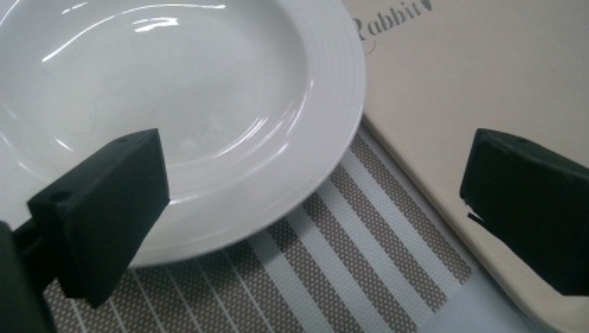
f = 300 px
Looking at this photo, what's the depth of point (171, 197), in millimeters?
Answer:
131mm, roughly.
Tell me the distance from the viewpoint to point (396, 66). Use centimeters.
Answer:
Close to 21.2cm.
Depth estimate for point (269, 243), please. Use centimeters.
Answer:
15.0cm, roughly.
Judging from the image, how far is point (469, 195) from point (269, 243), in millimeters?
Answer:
Approximately 95mm.
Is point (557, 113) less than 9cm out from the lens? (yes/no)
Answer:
no
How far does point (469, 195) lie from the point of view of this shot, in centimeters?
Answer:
Its depth is about 8.6cm.
